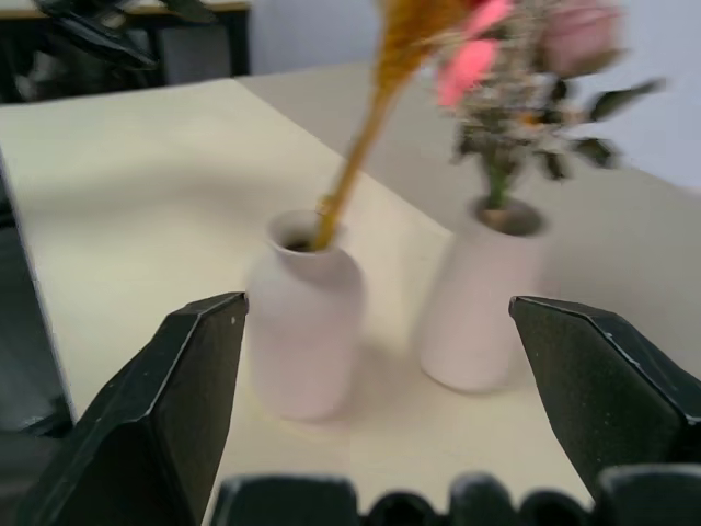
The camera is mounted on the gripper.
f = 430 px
In camera coordinates, the point at (406, 343) has a depth of 13.9 inches.
The direct distance between the point at (406, 343) and the point at (194, 306) works out to 11.2 inches.
Of the point at (313, 439) and the point at (244, 300), the one in front from the camera's view is the point at (244, 300).
